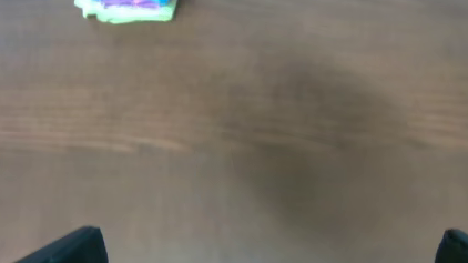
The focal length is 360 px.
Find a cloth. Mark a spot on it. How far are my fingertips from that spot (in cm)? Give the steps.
Where the fingertips would meet: pixel (264, 247), depth ≈ 9.5 cm
Cloth: pixel (115, 14), depth ≈ 46.5 cm
Forward = object depth - fingertip depth = 46.5 - 9.5 = 37.0 cm
Right of the fingertips ≈ -19.6 cm
Down from the fingertips ≈ -16.9 cm
Total distance = √(forward² + right² + down²) = √(37.0² + (-19.6)² + (-16.9)²) = 45.2 cm
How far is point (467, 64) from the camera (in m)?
0.465
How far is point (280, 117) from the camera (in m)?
0.423
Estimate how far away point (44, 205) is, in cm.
36.9
